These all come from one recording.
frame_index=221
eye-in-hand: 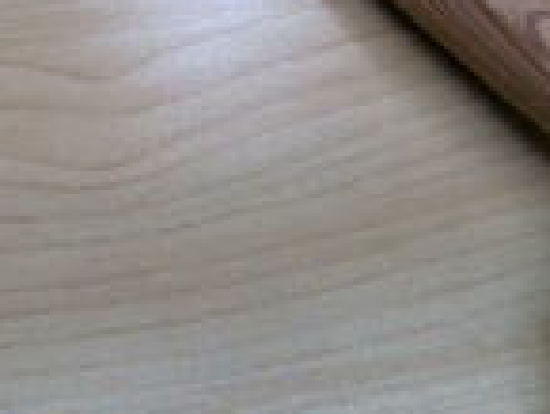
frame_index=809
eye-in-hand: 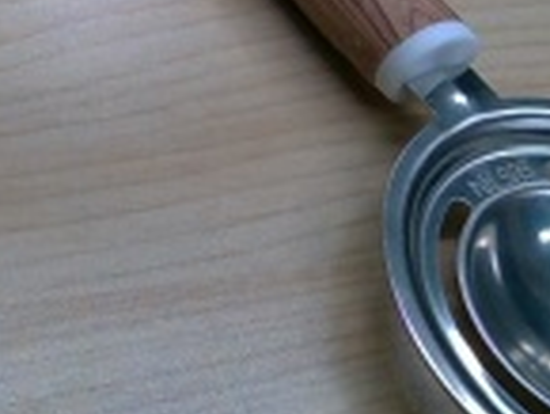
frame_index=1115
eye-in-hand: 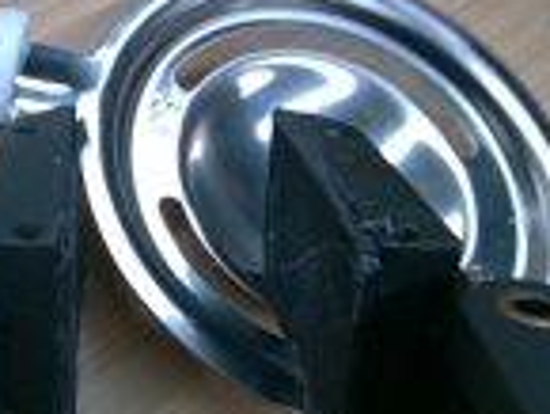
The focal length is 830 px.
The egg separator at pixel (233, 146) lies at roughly 10.4cm from the camera.
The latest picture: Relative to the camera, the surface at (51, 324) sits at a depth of 6.5cm.
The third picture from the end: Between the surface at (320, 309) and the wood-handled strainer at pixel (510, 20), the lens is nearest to the surface at (320, 309).
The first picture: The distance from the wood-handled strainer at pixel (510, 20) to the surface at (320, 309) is 6.6cm.
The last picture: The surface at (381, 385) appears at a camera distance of 7.5cm.
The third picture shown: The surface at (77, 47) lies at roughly 12.6cm from the camera.
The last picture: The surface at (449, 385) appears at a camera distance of 7.2cm.
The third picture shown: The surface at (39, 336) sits 6.5cm from the camera.
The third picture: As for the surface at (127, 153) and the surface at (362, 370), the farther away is the surface at (127, 153).
